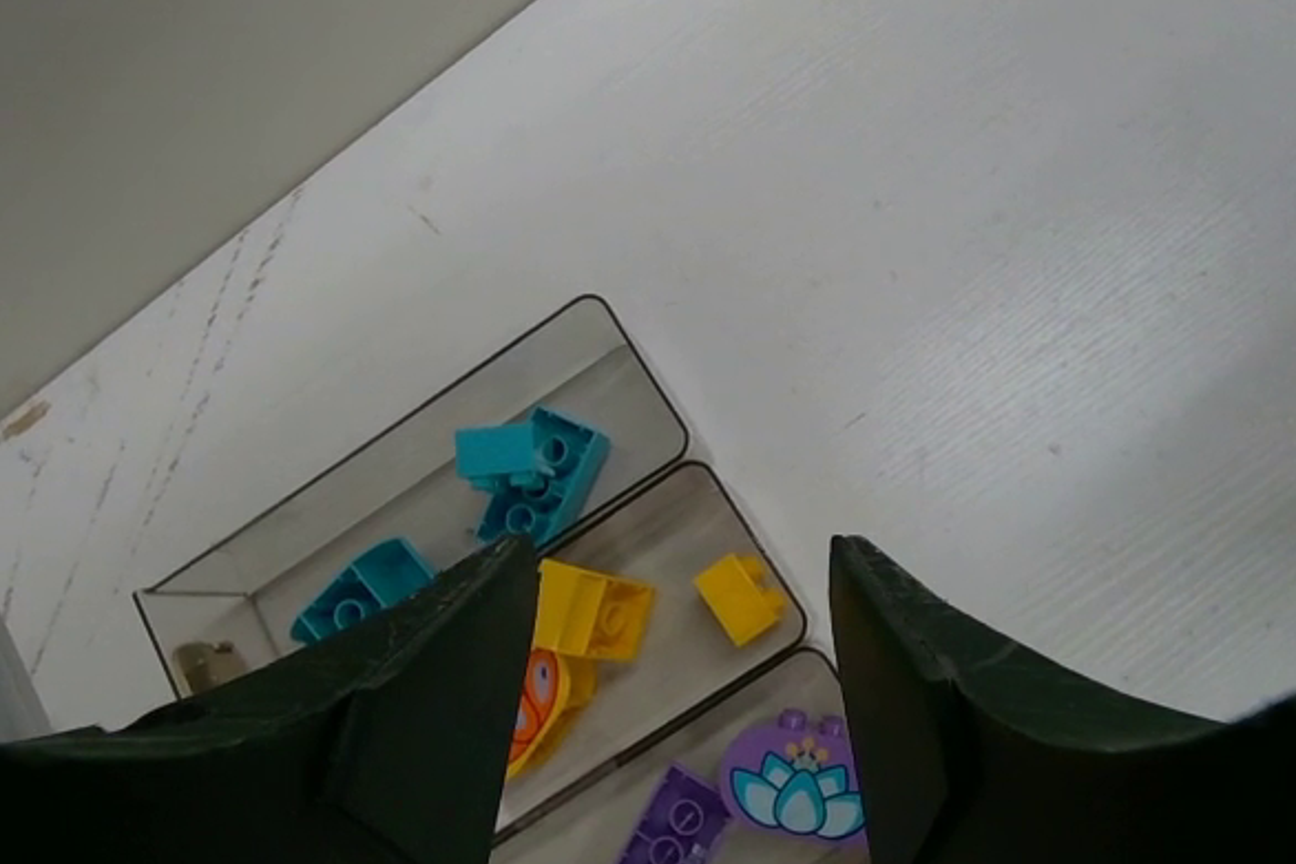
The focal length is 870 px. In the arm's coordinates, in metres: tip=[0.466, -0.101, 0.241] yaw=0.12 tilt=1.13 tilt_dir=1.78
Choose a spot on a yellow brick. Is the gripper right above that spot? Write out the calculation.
Yellow brick: pixel (744, 606)
Going straight down, the gripper lands at: (798, 615)
Offset right in the image ≈ -0.017 m
Offset up in the image ≈ 0.002 m
Image right, in the arm's axes = (cos(yaw), sin(yaw)) = (cos(0.12), sin(0.12)) = (0.993, 0.120)
Image up, in the arm's axes = (-sin(yaw), cos(yaw)) = (-0.120, 0.993)
Move = offset right × image right + offset up × image up = -0.017 × (0.993, 0.120) + 0.002 × (-0.120, 0.993) = (-0.017, 0.000) m
New position = tip + move = (0.466, -0.101) + (-0.017, 0.000) = (0.449, -0.101) m
Length of the move = √((-0.017)² + 0.000²) = 0.017 m
Lined up (within 0.02 m)? 0.017 < 0.02, so yes
